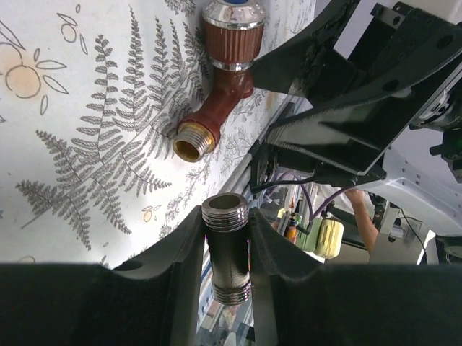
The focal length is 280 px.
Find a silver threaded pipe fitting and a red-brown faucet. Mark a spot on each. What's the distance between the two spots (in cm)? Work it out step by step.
Silver threaded pipe fitting: pixel (225, 210), depth ≈ 11.5 cm
Red-brown faucet: pixel (234, 21), depth ≈ 15.5 cm
Offset in the image plane ≈ 10.0 cm
Depth offset = 15.5 − 11.5 = 4.0 cm
Straight-line distance = √(offset in the image plane² + depth offset²) = √(10.0² + 4.0²) = 10.8 cm
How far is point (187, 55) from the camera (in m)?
0.169
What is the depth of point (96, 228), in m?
0.132
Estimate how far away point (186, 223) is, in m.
0.115
